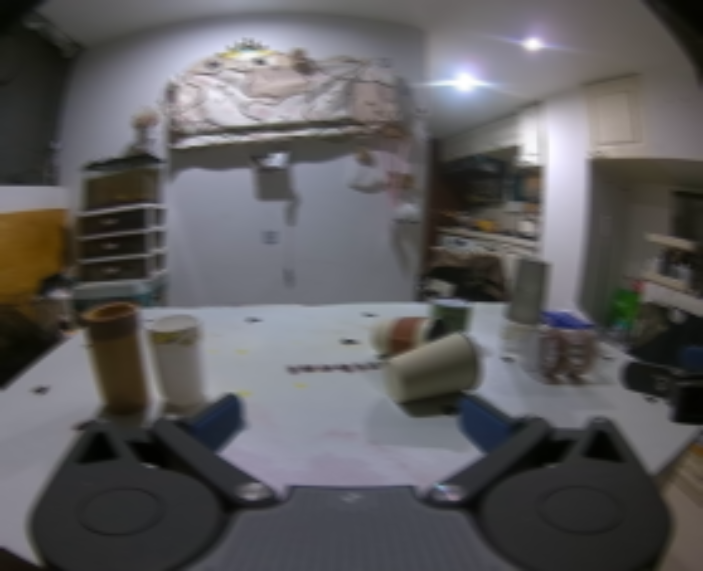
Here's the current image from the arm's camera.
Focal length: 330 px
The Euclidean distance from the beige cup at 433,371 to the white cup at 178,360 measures 28.9 cm.
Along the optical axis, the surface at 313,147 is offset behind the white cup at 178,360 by 87.8 cm.
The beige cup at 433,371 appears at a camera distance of 37.3 cm.
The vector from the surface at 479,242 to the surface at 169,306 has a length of 246.4 cm.
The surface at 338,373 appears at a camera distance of 46.3 cm.
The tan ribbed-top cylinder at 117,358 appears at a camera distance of 29.6 cm.
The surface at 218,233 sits 124.1 cm from the camera.
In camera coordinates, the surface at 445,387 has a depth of 38.2 cm.
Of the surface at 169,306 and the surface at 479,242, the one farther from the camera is the surface at 479,242.
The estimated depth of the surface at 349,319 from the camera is 70.1 cm.
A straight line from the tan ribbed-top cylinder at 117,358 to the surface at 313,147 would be 117.9 cm long.
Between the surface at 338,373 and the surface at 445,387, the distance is 15.5 cm.
